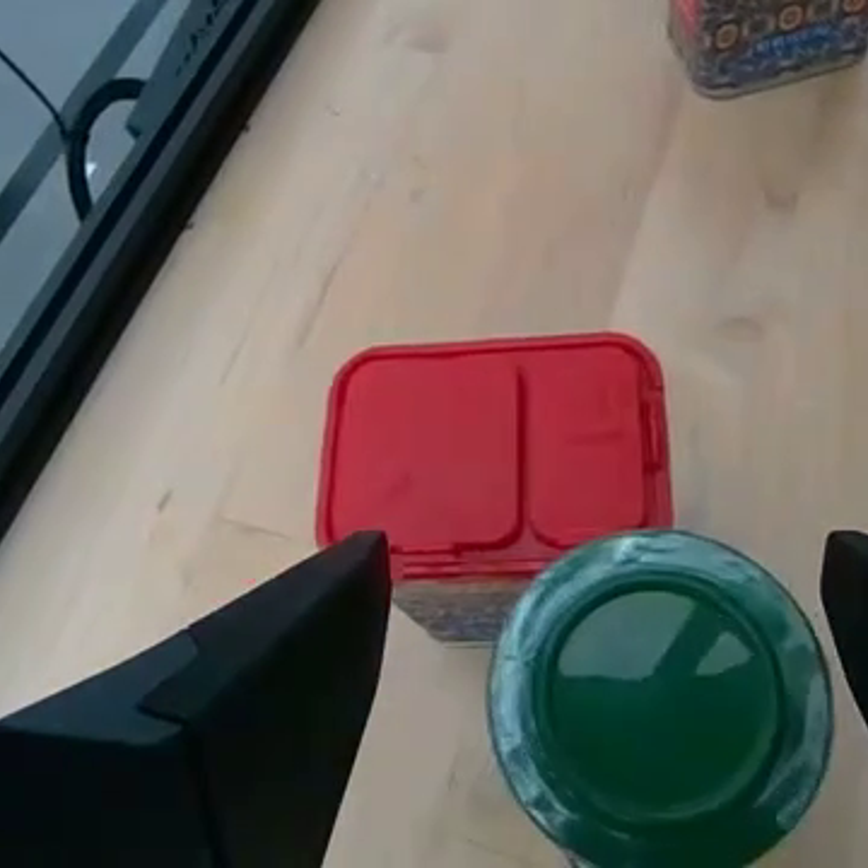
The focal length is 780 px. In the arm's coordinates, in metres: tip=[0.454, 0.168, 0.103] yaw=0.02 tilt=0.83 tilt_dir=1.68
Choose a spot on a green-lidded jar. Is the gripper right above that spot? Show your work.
Green-lidded jar: at (659, 695)
Going straight down, the gripper lands at: (604, 577)
Error right in the picture: about 0.007 m
Error up in the picture: about -0.016 m
Picture right, in the arm's axes = (cos(yaw), sin(yaw)) = (cos(0.02), sin(0.02)) = (1.000, 0.020)
Picture up, in the arm's axes = (-sin(yaw), cos(yaw)) = (-0.020, 1.000)
Move = error right * picture right + error up * picture up = 0.007 * (1.000, 0.020) + (-0.016) * (-0.020, 1.000) = (0.007, -0.016) m
New position = tip + move = (0.454, 0.168) + (0.007, -0.016) = (0.461, 0.152) m
Distance to move = sqrt(0.007^2 + (-0.016)^2) = 0.017 m
Lined up (within 0.02 m)? 0.017 < 0.02, so yes
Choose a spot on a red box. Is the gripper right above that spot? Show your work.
Red box: at (488, 471)
Going straight down, the gripper lands at: (604, 577)
Error right in the picture: about -0.019 m
Error up in the picture: about 0.027 m
Picture right, in the arm's axes = (cos(yaw), sin(yaw)) = (cos(0.02), sin(0.02)) = (1.000, 0.020)
Picture up, in the arm's axes = (-sin(yaw), cos(yaw)) = (-0.020, 1.000)
Move = error right * picture right + error up * picture up = -0.019 * (1.000, 0.020) + 0.027 * (-0.020, 1.000) = (-0.020, 0.027) m
New position = tip + move = (0.454, 0.168) + (-0.020, 0.027) = (0.434, 0.195) m
Distance to move = sqrt((-0.020)^2 + 0.027^2) = 0.034 m
Lined up (within 0.02 m)? 0.034 >= 0.02, so no
